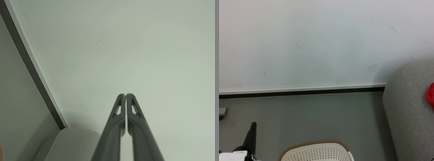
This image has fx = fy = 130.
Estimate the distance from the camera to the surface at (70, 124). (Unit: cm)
86.4
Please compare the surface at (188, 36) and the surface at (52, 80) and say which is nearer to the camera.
surface at (188, 36)
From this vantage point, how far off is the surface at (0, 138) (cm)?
50.5
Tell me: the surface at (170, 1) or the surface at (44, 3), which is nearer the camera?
surface at (170, 1)
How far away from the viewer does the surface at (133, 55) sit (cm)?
56.5
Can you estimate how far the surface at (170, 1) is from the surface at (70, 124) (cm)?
85.0
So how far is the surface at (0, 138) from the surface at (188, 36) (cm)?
83.3
